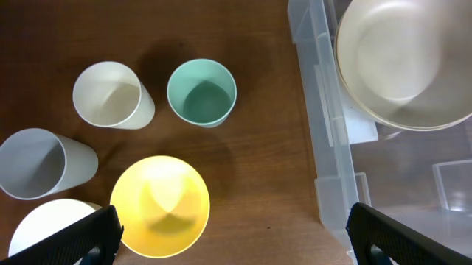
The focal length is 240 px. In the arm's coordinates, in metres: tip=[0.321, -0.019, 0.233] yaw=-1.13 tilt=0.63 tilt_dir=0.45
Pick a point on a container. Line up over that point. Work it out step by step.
Container: at (384, 173)
Spot straight below the gripper: (236, 186)
Gap right in the picture ≈ 0.210 m
Gap up in the picture ≈ 0.020 m
Picture right, in the arm's axes = (cos(yaw), sin(yaw)) = (cos(-1.13), sin(-1.13)) = (0.427, -0.904)
Picture up, in the arm's axes = (-sin(yaw), cos(yaw)) = (0.904, 0.427)
Move = gap right × picture right + gap up × picture up = 0.210 × (0.427, -0.904) + 0.020 × (0.904, 0.427) = (0.108, -0.181) m
Target = tip + move = (0.321, -0.019) + (0.108, -0.181) = (0.429, -0.200) m
Distance to move = √(0.108² + (-0.181)²) = 0.211 m
Lined up before moving (within 0.02 m)? 0.211 ≥ 0.02, so no
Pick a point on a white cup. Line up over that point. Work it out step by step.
White cup: at (113, 103)
Spot straight below the gripper: (236, 186)
Gap right in the picture ≈ -0.173 m
Gap up in the picture ≈ 0.112 m
Picture right, in the arm's axes = (cos(yaw), sin(yaw)) = (cos(-1.13), sin(-1.13)) = (0.427, -0.904)
Picture up, in the arm's axes = (-sin(yaw), cos(yaw)) = (0.904, 0.427)
Move = gap right × picture right + gap up × picture up = -0.173 × (0.427, -0.904) + 0.112 × (0.904, 0.427) = (0.027, 0.204) m
Target = tip + move = (0.321, -0.019) + (0.027, 0.204) = (0.348, 0.185) m
Distance to move = √(0.027² + 0.204²) = 0.206 m
Lined up before moving (within 0.02 m)? 0.206 ≥ 0.02, so no
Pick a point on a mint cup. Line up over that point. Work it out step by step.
Mint cup: at (202, 84)
Spot straight below the gripper: (236, 186)
Gap right in the picture ≈ -0.050 m
Gap up in the picture ≈ 0.141 m
Picture right, in the arm's axes = (cos(yaw), sin(yaw)) = (cos(-1.13), sin(-1.13)) = (0.427, -0.904)
Picture up, in the arm's axes = (-sin(yaw), cos(yaw)) = (0.904, 0.427)
Move = gap right × picture right + gap up × picture up = -0.050 × (0.427, -0.904) + 0.141 × (0.904, 0.427) = (0.106, 0.105) m
Target = tip + move = (0.321, -0.019) + (0.106, 0.105) = (0.427, 0.086) m
Distance to move = √(0.106² + 0.105²) = 0.149 m
Lined up before moving (within 0.02 m)? 0.149 ≥ 0.02, so no
